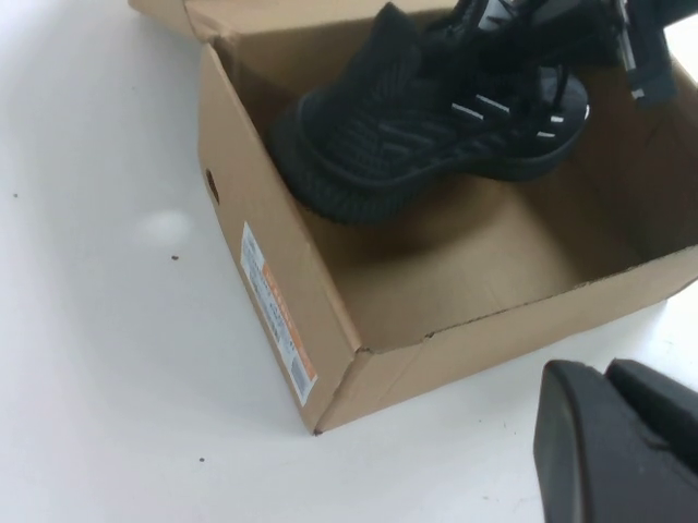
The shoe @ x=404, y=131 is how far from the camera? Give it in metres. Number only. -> 0.386
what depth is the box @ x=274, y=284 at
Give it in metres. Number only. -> 0.388
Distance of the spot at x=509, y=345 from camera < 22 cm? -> no
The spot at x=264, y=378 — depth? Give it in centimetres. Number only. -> 42.1
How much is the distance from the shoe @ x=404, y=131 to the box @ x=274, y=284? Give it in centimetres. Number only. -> 11.8
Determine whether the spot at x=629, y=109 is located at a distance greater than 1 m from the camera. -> no
